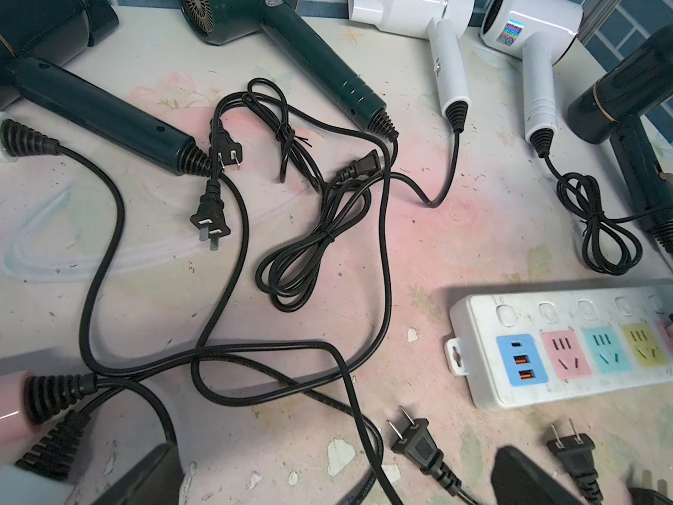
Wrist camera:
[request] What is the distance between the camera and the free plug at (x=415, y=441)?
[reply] 208 mm
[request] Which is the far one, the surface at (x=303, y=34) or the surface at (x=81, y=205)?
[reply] the surface at (x=303, y=34)
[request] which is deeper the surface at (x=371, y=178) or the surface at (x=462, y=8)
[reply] the surface at (x=462, y=8)
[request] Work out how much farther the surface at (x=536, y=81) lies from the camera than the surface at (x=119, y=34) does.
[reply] 86 mm
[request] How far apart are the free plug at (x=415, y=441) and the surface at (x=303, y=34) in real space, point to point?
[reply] 346 mm
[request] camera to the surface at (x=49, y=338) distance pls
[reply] 202 mm
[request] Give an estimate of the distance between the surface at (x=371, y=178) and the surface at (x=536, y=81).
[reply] 282 mm
